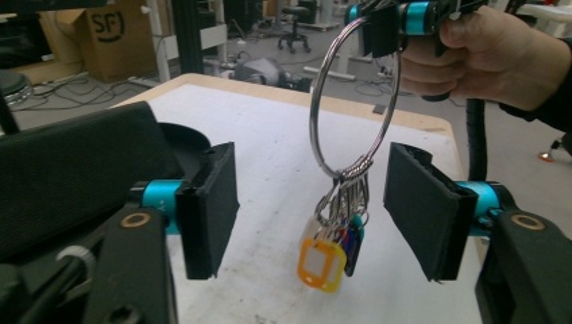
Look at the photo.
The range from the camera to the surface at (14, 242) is 23.4 centimetres.
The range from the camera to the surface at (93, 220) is 27.5 centimetres.
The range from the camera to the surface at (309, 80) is 192.3 centimetres.
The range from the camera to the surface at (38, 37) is 213.0 centimetres.
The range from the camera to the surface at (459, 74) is 23.4 centimetres.
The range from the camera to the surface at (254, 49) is 316.7 centimetres.
